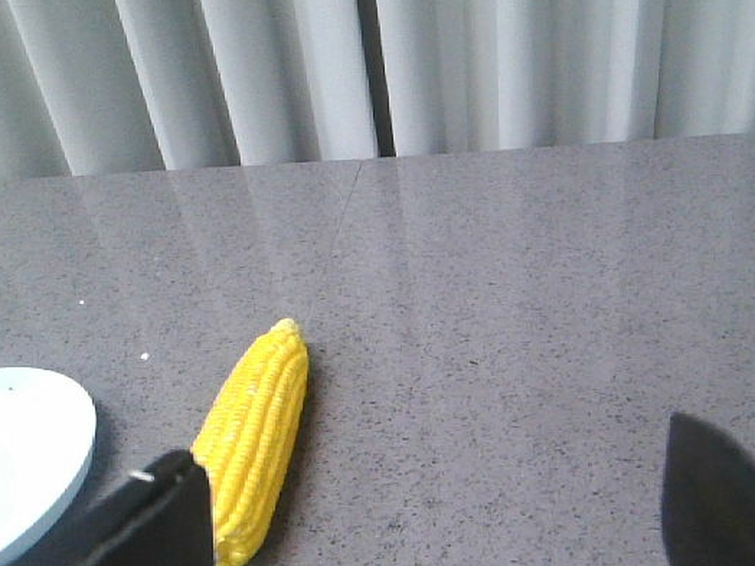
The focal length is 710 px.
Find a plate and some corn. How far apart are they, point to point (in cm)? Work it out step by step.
Plate: pixel (33, 415), depth ≈ 44.8 cm
Corn: pixel (245, 441), depth ≈ 35.5 cm
Gap in the image plane ≈ 15.6 cm
Depth gap = 44.8 - 35.5 = 9.3 cm
Straight-line distance = √(gap in the image plane² + depth gap²) = √(15.6² + 9.3²) = 18.2 cm
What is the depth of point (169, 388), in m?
0.470
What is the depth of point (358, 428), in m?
0.423
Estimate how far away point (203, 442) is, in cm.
35.6
